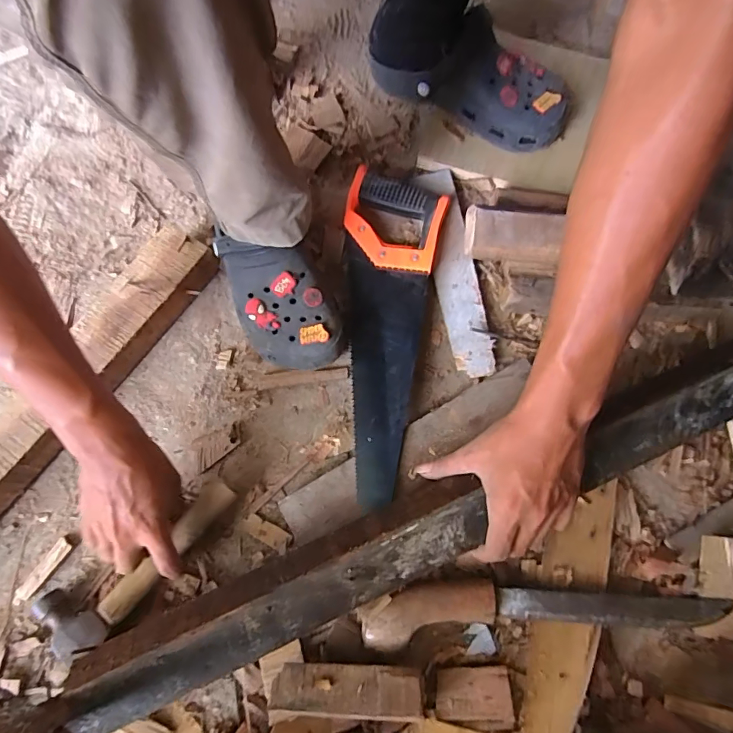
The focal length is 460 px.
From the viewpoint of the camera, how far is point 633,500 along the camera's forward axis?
0.504m

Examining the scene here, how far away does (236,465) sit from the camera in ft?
1.620

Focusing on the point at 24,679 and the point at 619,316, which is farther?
the point at 24,679

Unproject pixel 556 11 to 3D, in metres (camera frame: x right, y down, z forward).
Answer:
(0.271, -0.507, 0.711)

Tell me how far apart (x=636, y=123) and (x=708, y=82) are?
3.4cm

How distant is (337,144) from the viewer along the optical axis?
0.617 meters

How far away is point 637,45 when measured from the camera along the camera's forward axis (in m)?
0.272

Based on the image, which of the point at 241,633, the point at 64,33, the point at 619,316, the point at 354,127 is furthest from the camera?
the point at 354,127

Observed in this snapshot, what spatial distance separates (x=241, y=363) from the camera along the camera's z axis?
531mm

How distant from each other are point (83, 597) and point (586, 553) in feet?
1.707

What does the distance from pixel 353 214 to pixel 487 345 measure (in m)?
0.224

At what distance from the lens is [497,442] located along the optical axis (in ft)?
1.245

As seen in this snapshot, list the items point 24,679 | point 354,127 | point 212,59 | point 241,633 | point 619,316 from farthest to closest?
1. point 354,127
2. point 24,679
3. point 241,633
4. point 619,316
5. point 212,59

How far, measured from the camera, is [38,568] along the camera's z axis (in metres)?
0.444

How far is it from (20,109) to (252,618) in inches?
30.67

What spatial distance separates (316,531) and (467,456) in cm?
16.9

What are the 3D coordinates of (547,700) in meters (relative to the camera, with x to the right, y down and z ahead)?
(0.175, 0.326, 0.436)

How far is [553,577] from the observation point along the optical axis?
0.465 meters

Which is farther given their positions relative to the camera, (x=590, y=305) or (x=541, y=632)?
(x=541, y=632)

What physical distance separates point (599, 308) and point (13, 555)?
23.40 inches

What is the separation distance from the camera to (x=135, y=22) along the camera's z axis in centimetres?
17.9

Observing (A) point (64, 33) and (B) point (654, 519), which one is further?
(B) point (654, 519)

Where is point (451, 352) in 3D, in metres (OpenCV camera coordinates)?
(0.097, -0.014, 0.541)
